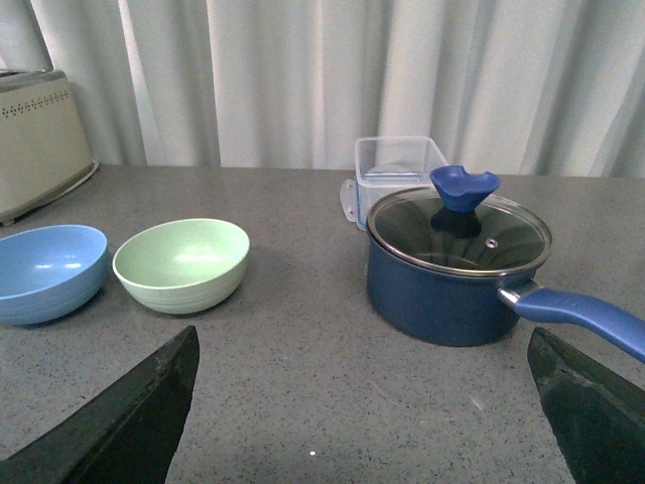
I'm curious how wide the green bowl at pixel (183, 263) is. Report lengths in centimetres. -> 12.6 cm wide.
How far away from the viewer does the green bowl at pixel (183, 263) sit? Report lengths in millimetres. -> I'd say 463 mm.
